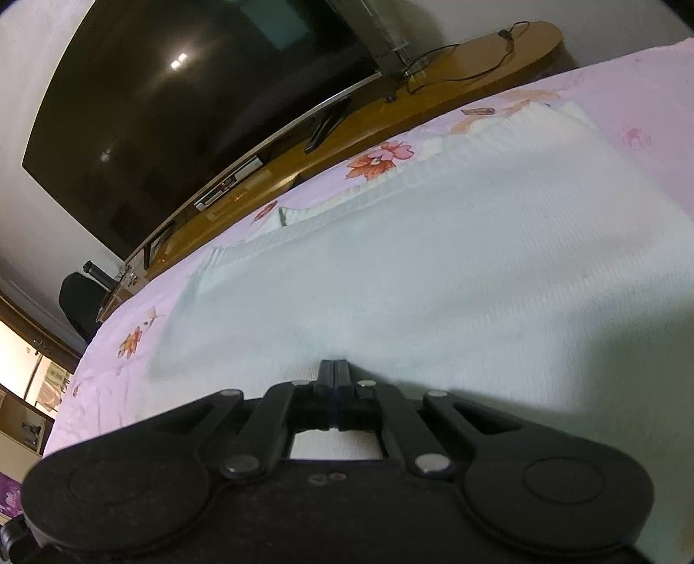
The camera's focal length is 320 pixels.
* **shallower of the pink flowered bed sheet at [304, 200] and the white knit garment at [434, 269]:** the white knit garment
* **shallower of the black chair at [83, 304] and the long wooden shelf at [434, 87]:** the long wooden shelf
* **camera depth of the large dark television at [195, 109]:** 67.3cm
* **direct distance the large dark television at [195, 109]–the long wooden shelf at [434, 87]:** 58.1cm
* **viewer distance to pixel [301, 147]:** 73.5cm
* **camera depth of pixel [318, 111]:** 68.6cm
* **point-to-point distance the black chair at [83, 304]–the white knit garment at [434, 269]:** 244.2cm
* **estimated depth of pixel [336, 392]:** 10.3cm
